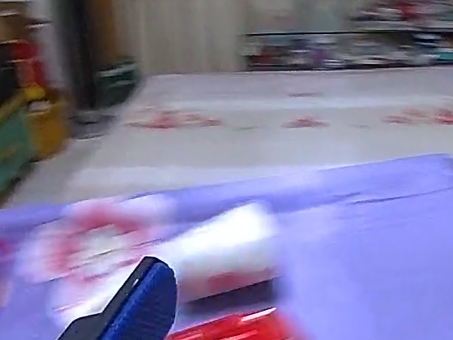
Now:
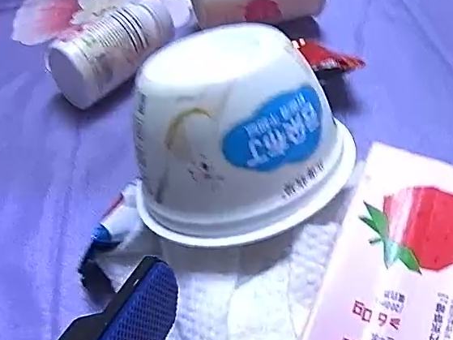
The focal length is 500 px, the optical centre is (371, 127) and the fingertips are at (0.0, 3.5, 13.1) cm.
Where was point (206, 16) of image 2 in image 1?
[187, 286]
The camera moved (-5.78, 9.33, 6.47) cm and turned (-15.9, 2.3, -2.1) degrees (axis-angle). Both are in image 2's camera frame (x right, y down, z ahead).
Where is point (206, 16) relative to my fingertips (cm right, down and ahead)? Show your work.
Same point in image 1: (187, 286)
Lens distortion: too large to triangulate
Depth ~ 32.2 cm
Right of the camera ~ -11.2 cm
Down from the camera ~ -7.5 cm
From the fingertips = (right, down, depth) - fingertips = (-11.2, -7.5, 32.2) - (0.0, 3.5, 13.1) = (-11.2, -11.0, 19.1) cm
Between the fingers? no
